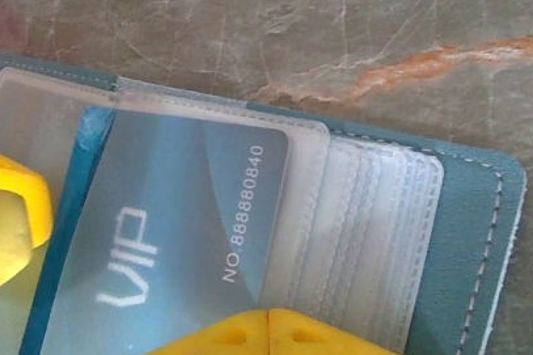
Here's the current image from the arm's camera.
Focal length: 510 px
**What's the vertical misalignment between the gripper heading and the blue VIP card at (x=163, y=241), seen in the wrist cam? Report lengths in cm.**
Up by 0.8 centimetres.

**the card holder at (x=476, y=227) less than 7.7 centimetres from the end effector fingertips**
Yes.

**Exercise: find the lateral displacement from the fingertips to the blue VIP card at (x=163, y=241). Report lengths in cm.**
Left by 2.3 centimetres.

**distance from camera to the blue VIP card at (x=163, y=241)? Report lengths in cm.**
10.6 centimetres.

